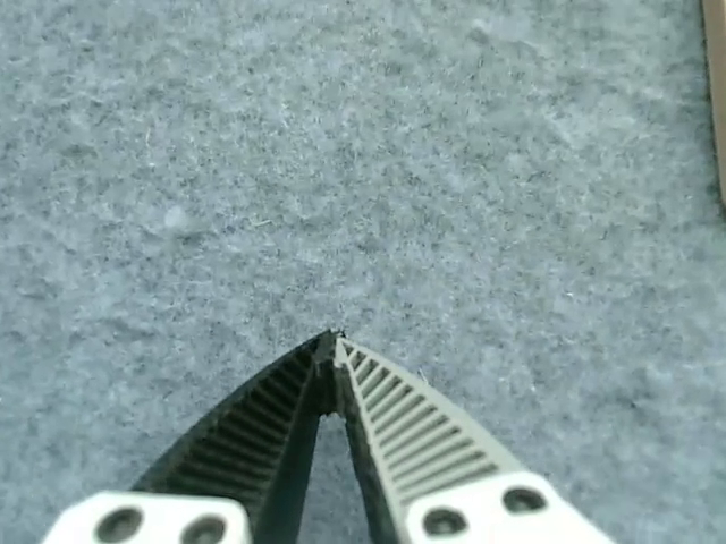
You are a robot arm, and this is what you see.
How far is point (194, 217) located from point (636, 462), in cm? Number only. 13.1
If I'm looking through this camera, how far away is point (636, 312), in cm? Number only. 13.1
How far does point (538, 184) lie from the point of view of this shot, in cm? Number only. 13.5
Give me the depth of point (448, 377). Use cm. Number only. 13.3
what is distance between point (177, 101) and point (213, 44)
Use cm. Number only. 1.9
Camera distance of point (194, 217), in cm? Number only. 14.0
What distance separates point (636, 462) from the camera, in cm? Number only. 12.8
